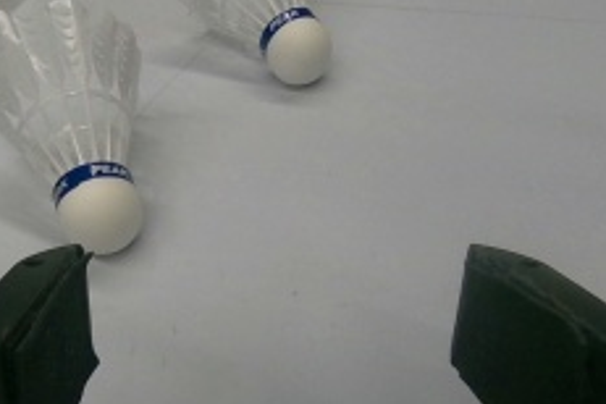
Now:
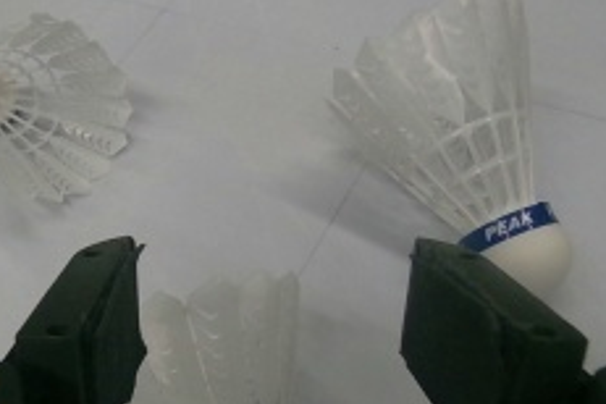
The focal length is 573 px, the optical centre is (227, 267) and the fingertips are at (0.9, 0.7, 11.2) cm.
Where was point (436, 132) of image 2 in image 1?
out of view
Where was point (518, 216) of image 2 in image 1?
[287, 13]
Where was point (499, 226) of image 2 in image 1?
[277, 20]
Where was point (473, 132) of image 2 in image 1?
out of view
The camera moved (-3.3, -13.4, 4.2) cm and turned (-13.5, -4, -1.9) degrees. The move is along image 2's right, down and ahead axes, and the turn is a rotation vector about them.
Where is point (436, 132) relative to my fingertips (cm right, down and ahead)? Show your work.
In image 1: out of view, so can't triangulate
Depth by eye ≈ 15.2 cm
Right of the camera = (x - centre x) · depth / focal length = (436 - 227) · 15.2 / 573 = 5.5 cm
Down from the camera = (y - centre y) · depth / focal length = (132 - 267) · 15.2 / 573 = -3.6 cm
Offset = (right, down, depth) - fingertips = (5.5, -3.6, 15.2) - (0.9, 0.7, 11.2) = (4.6, -4.3, 4.0) cm
Is that point where the fingertips would close? no
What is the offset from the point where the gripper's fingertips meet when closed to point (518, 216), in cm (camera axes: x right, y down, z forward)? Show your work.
In image 1: (287, 13)
Lens distortion: small
With the camera's turn undone = (287, 13) rotated by (13.5, 4, 1.9) degrees = (353, -172)
Disparity in y = -172 - 216 = -388 px
Pixels from centre = -172 - 267 = -439 px
Depth = (focal length · move down - pixels from centre · move ahead) / disparity = (573 · (-13.4) - (-439) · 4.2) / (-388) = (-7678.2 - (-1843.8)) / (-388) = -5834.4 / (-388) = 15.0 cm
Right of the camera = (x - centre x) · depth / focal length = (518 - 227) · 15.0 / 573 = 7.6 cm
Down from the camera = (y - centre y) · depth / focal length = (216 - 267) · 15.0 / 573 = -1.3 cm
Offset = (right, down, depth) - fingertips = (7.6, -1.3, 15.0) - (0.9, 0.7, 11.2) = (6.7, -2.0, 3.8) cm
Is that point where the fingertips would close? no
